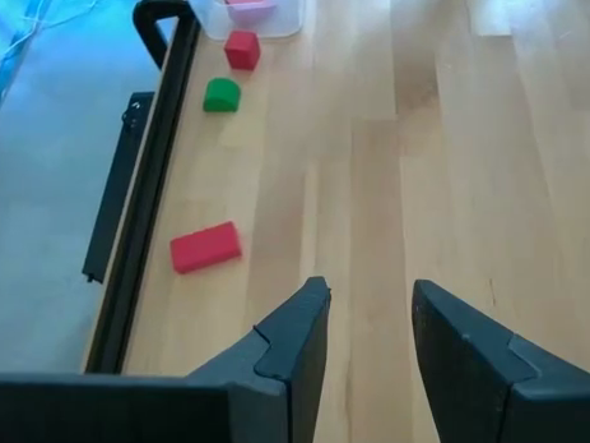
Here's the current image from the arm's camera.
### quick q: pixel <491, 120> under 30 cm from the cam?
No

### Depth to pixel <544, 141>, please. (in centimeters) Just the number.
39.9

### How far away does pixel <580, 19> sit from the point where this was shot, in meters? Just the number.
0.467

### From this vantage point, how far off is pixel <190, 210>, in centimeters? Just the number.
42.1

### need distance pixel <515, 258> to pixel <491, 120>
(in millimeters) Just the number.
157

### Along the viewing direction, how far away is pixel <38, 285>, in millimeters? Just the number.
1363

